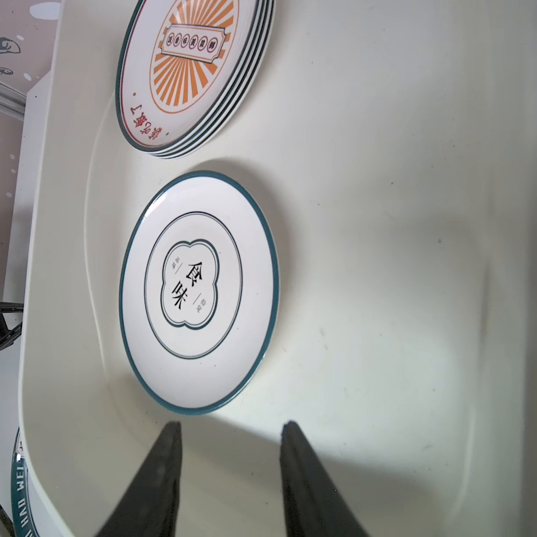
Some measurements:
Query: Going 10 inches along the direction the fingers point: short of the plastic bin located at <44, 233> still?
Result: No.
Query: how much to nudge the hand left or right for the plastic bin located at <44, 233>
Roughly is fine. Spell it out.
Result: Seven inches left.
